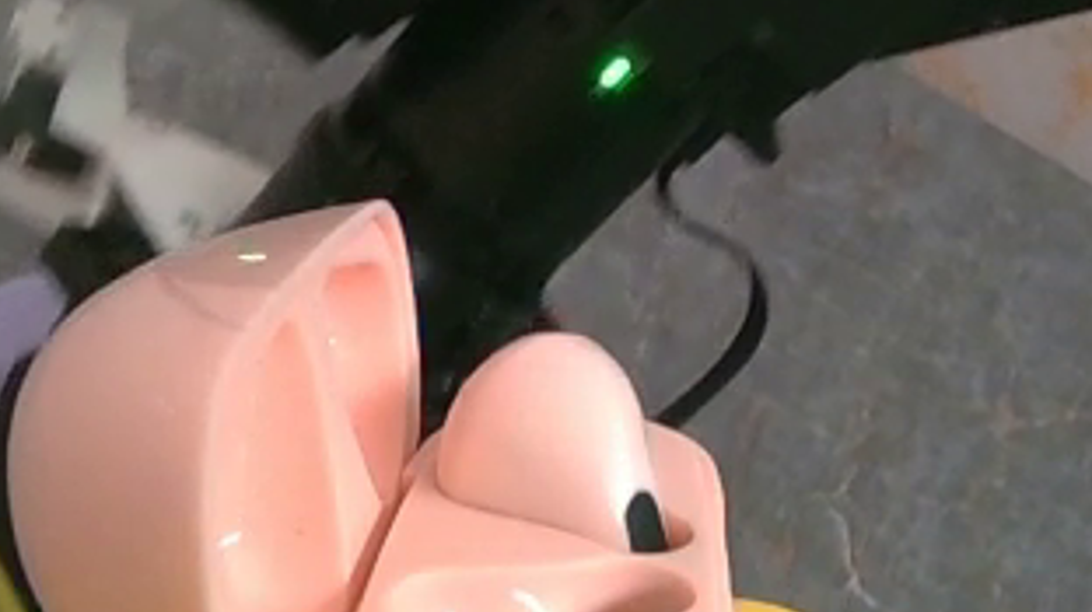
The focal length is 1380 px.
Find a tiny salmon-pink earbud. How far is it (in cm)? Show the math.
Location: (544, 445)
Edges: (455, 402), (647, 457)
Span in pixels = √((647 - 455)² + (457 - 402)²) = 200 px
Real span ≈ 1.2 cm
Depth = focal length · real span / span in pixels = 1380 · 1.2 / 200 = 8.3 cm
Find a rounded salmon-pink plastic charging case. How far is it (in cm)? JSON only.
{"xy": [243, 533], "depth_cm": 6.5}
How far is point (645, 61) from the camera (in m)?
0.233
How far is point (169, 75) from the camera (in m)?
0.578
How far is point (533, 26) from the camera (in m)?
0.252
